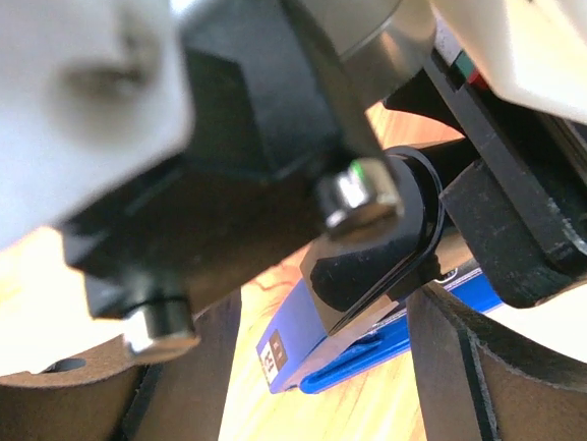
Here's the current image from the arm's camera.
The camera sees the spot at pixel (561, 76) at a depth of 4 cm.
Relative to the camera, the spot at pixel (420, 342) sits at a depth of 13 cm.
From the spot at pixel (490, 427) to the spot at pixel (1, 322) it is 34 cm.
